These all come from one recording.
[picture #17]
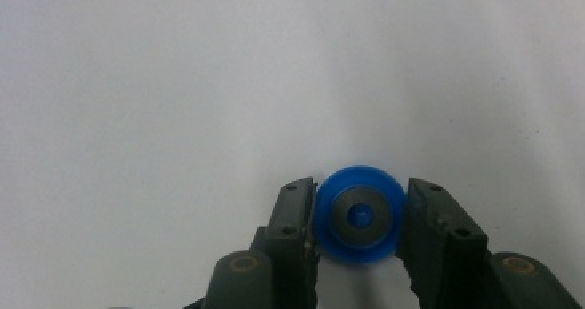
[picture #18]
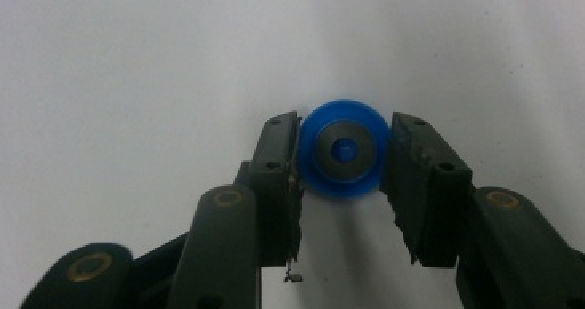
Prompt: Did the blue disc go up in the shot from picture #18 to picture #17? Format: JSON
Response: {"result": "no"}

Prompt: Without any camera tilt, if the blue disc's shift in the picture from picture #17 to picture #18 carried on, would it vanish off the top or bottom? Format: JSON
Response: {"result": "top"}

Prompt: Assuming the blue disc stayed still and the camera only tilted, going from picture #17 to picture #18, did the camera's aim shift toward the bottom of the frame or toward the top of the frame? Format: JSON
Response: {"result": "toward the bottom of the frame"}

